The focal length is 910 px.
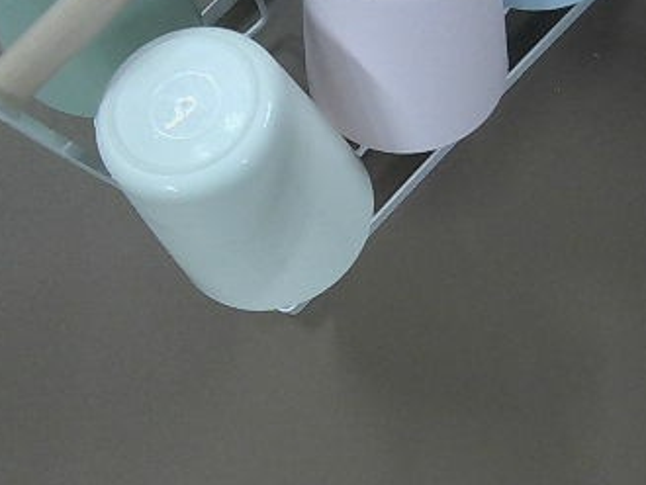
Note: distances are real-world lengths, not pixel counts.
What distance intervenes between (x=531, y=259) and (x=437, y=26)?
155 millimetres

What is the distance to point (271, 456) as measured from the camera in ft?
1.342

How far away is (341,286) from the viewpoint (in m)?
0.414

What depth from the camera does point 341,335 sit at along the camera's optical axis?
1.348 ft

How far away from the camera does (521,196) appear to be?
403 millimetres

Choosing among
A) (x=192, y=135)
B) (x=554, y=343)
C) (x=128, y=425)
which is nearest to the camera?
(x=192, y=135)

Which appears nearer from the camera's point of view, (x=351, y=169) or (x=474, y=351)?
(x=351, y=169)

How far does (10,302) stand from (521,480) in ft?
0.817

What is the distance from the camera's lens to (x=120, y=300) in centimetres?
43.5

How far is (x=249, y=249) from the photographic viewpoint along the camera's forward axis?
289 millimetres

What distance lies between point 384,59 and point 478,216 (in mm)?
138

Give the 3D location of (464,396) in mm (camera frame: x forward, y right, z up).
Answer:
(395, 62, -67)

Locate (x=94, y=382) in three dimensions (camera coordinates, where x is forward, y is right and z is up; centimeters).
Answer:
(43.1, -10.3, -6.4)

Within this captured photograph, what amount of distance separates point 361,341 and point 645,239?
0.439 ft

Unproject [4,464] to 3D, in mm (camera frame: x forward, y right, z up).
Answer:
(434, -143, -100)

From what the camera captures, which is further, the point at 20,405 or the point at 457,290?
the point at 20,405

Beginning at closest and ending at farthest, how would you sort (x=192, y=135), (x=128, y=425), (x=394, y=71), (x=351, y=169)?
(x=192, y=135)
(x=394, y=71)
(x=351, y=169)
(x=128, y=425)

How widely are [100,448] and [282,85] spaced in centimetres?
22.9

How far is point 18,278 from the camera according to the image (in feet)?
1.468

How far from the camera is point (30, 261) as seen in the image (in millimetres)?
448

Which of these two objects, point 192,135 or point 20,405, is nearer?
point 192,135

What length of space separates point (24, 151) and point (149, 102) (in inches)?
8.31

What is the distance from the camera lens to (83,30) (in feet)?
0.878
